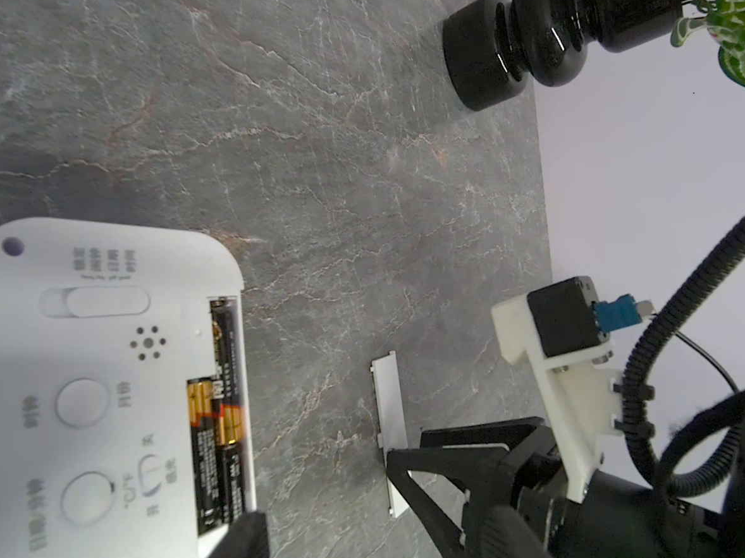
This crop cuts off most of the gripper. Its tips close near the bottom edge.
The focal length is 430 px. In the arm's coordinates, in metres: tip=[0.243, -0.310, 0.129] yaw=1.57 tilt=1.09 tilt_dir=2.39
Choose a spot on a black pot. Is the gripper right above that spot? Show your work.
Black pot: pixel (613, 2)
Going straight down, the gripper lands at: (202, 497)
Gap right in the image ≈ 0.251 m
Gap up in the image ≈ 0.307 m
Image right, in the arm's axes = (cos(yaw), sin(yaw)) = (cos(1.57), sin(1.57)) = (0.001, 1.000)
Image up, in the arm's axes = (-sin(yaw), cos(yaw)) = (-1.000, 0.001)
Move = gap right × image right + gap up × image up = 0.251 × (0.001, 1.000) + 0.307 × (-1.000, 0.001) = (-0.307, 0.251) m
Target = tip + move = (0.243, -0.310) + (-0.307, 0.251) = (-0.064, -0.059) m
Distance to move = √((-0.307)² + 0.251²) = 0.397 m
Lined up (within 0.02 m)? 0.397 ≥ 0.02, so no
